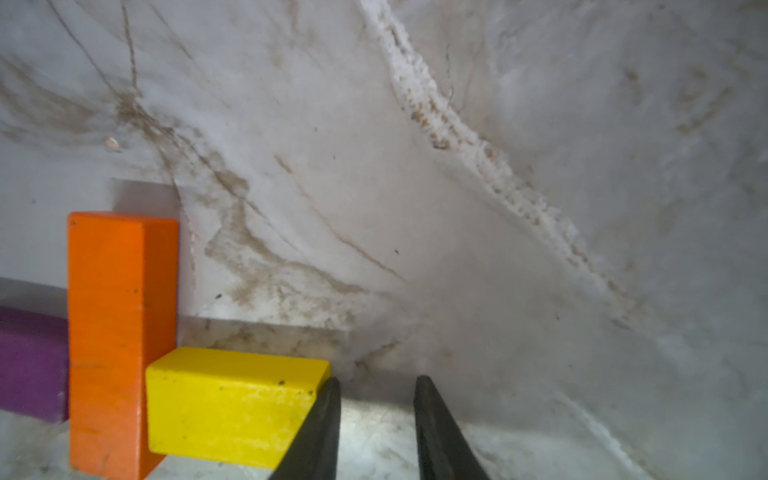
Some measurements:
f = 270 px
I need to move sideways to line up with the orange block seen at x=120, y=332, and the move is 8.8 centimeters left.
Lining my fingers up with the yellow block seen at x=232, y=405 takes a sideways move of 4.8 centimeters left.
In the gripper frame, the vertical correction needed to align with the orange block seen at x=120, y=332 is 2.1 centimeters up.
